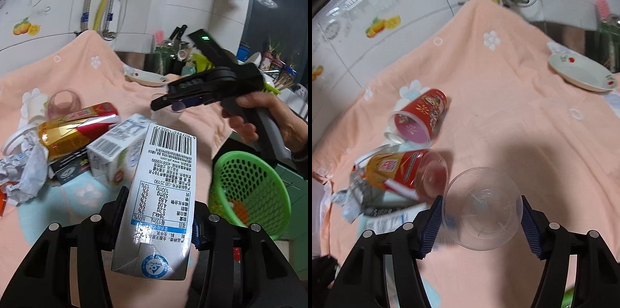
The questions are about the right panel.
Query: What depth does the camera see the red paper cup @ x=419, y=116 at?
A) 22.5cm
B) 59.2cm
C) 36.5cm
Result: A
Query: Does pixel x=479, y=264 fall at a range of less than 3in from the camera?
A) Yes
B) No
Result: B
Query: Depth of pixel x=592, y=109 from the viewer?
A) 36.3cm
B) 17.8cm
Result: B
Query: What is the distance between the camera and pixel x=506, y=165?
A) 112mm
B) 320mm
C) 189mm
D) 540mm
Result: C
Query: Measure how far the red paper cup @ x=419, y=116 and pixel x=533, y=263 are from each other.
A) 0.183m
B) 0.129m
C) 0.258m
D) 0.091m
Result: C
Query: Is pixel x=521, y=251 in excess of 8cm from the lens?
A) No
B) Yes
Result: B
